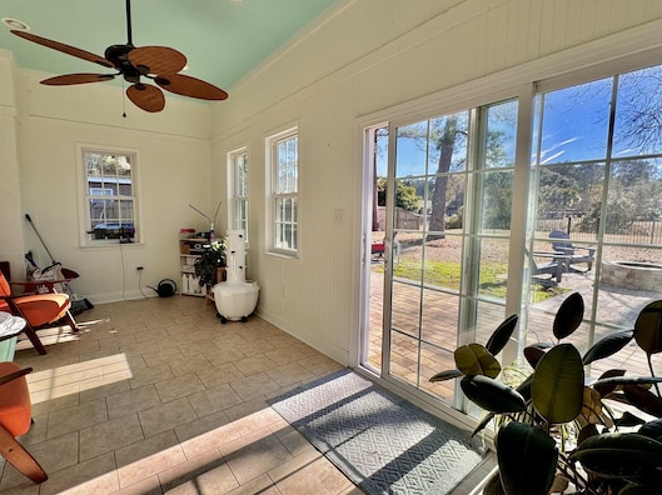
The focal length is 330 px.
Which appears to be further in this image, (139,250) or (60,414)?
(139,250)

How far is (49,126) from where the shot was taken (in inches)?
156

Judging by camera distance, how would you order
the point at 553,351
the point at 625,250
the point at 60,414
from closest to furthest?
the point at 553,351 < the point at 625,250 < the point at 60,414

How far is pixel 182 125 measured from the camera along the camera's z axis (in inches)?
194

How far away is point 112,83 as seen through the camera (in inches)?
167

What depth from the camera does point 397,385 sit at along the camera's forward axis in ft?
8.28

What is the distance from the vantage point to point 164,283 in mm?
4953

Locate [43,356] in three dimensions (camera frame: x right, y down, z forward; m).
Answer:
(-2.67, 1.01, 2.90)

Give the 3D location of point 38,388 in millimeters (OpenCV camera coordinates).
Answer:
(-2241, 1073, 2389)

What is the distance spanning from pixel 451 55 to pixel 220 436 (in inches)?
107

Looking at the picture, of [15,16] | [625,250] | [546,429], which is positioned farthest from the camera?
[15,16]

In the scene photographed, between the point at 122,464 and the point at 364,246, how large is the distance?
82.1 inches

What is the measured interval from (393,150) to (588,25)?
1167 mm

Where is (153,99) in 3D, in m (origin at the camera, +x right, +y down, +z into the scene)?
(-1.39, -1.15, 2.45)

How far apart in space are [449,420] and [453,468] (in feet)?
1.29

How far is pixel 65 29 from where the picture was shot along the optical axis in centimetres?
289

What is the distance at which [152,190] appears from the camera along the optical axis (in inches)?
190

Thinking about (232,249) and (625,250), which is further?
(232,249)

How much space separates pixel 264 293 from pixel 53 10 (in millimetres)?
3313

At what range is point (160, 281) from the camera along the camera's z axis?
4987mm

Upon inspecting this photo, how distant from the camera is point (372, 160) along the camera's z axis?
264 centimetres

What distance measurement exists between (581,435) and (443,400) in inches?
49.4
